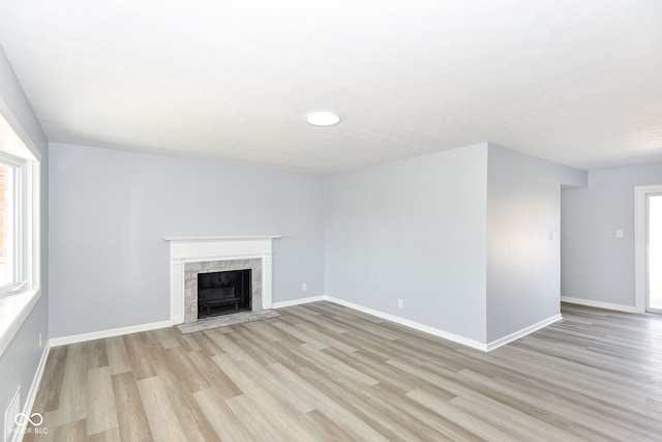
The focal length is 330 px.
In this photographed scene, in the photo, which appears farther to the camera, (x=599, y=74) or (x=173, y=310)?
(x=173, y=310)

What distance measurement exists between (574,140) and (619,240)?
9.94ft

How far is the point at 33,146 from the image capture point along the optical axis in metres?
2.73

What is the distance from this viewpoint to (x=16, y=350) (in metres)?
2.16

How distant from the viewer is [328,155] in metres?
4.47

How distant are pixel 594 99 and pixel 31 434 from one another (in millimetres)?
4626

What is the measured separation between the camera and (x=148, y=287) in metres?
4.46

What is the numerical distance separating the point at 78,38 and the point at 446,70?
6.62 ft

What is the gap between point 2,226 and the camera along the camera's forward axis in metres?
2.66

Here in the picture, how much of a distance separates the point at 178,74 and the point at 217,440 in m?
2.38

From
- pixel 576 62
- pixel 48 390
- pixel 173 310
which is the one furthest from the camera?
pixel 173 310

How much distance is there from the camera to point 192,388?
2.87m

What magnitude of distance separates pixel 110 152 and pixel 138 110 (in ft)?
6.20

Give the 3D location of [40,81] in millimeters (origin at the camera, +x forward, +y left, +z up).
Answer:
(2180, 1910, 919)

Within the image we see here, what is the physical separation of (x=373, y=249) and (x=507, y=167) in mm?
2216

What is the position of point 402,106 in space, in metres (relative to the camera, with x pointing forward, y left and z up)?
(2.62, -0.57, 0.91)

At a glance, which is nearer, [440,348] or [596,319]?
[440,348]

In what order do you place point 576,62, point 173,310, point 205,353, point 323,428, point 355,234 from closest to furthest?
1. point 576,62
2. point 323,428
3. point 205,353
4. point 173,310
5. point 355,234

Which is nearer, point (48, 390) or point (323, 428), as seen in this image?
point (323, 428)

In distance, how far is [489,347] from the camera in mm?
3754

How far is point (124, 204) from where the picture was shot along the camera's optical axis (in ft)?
14.2

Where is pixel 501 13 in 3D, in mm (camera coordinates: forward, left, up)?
(1479, -760, 924)

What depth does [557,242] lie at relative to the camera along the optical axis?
485cm
